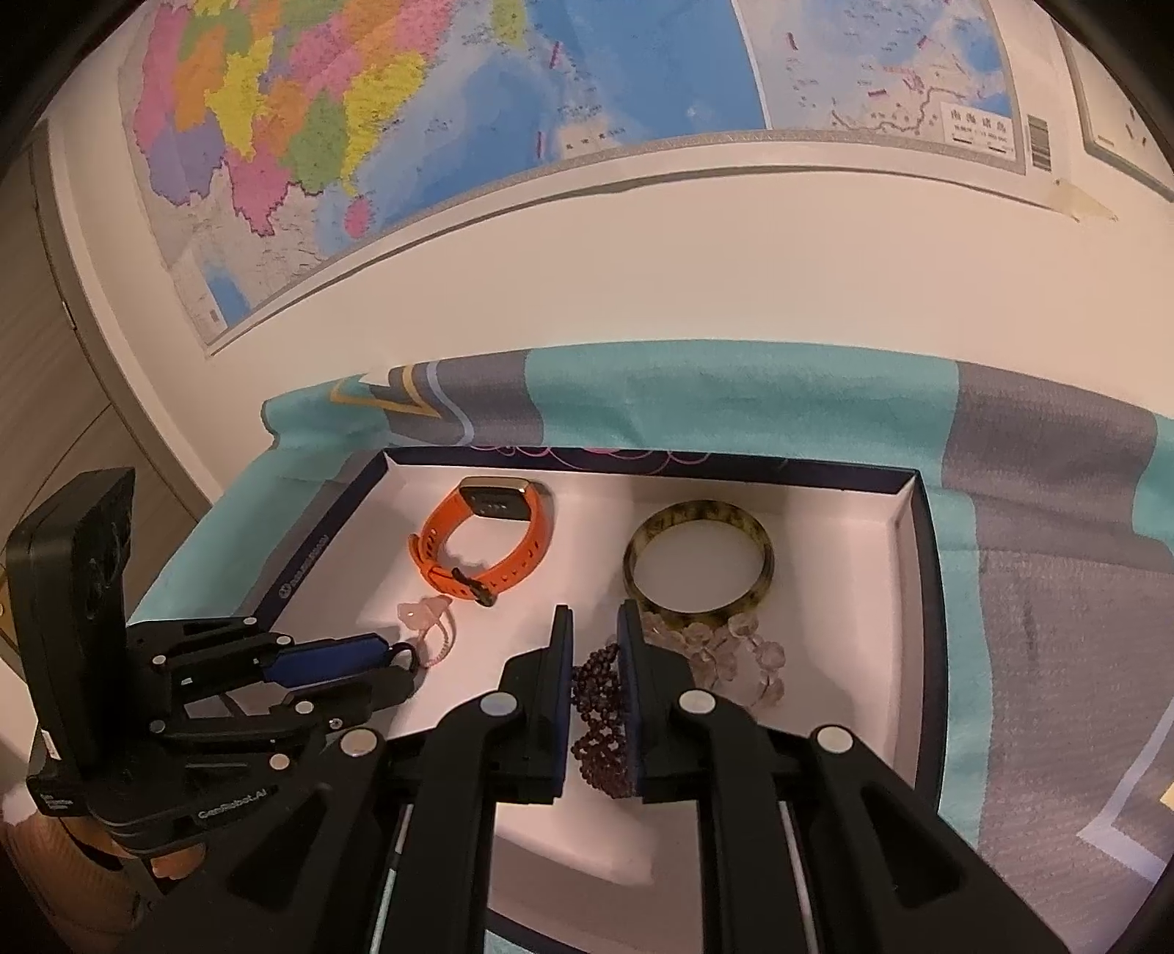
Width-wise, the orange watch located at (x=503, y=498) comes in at 67 mm.
